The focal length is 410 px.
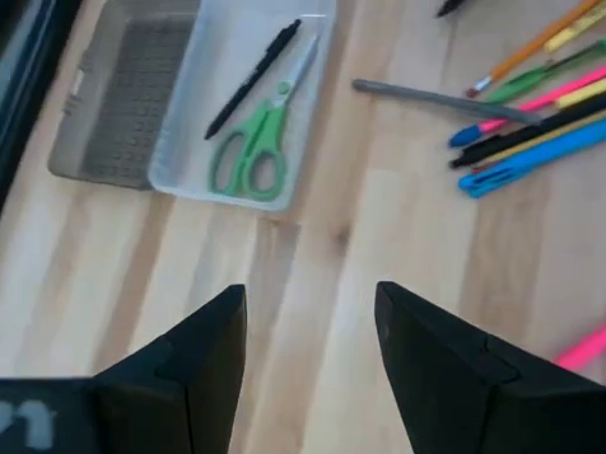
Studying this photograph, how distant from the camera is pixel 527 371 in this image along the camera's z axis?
0.208ft

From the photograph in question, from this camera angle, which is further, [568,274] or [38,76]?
[38,76]

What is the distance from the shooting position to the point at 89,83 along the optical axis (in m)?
0.438

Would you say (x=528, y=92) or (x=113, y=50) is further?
(x=113, y=50)

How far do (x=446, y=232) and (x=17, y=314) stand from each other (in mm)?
427

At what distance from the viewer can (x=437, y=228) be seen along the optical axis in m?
0.323

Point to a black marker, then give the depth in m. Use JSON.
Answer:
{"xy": [253, 76], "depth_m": 0.388}

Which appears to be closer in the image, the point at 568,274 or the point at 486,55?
the point at 568,274

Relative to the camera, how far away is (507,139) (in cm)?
31.9

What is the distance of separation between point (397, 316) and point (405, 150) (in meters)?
0.275

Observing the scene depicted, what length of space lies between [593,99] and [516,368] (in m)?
0.324

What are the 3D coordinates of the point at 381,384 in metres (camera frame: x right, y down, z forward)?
(0.057, 0.116, 0.305)

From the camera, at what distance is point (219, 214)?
14.81 inches

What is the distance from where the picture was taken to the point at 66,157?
419 mm

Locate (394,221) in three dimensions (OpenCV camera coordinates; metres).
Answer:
(0.072, -0.004, 0.333)

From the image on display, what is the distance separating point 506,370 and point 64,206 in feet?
1.534

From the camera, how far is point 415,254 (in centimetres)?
32.2

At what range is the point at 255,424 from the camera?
12.63 inches
